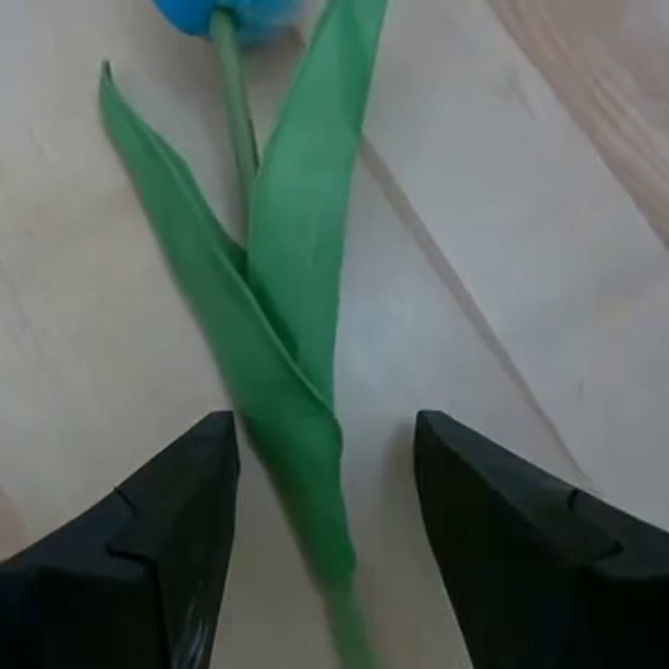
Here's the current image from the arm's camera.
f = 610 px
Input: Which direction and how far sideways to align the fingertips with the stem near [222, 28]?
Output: 2.0cm to the left
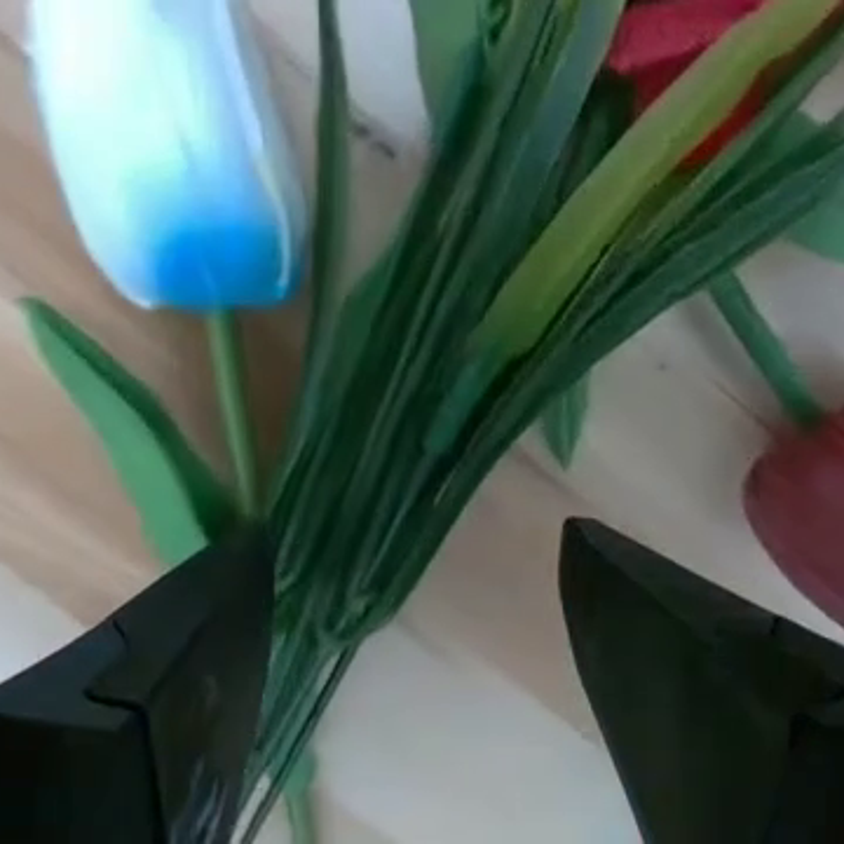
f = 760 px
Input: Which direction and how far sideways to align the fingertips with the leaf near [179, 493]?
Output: 4.0cm to the left
